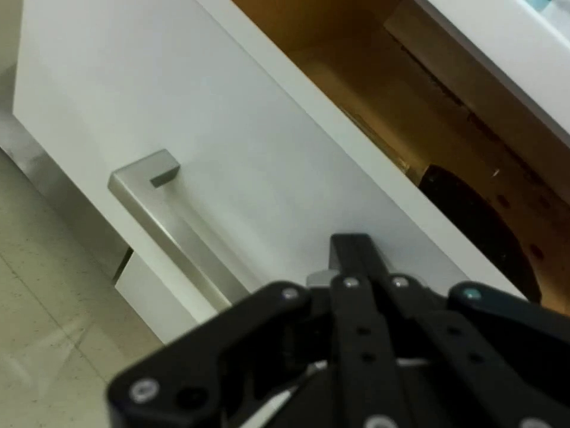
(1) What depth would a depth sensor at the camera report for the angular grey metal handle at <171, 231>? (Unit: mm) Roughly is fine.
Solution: 182
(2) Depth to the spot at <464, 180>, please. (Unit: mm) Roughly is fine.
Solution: 474
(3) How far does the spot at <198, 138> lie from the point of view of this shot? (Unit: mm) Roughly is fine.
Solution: 193
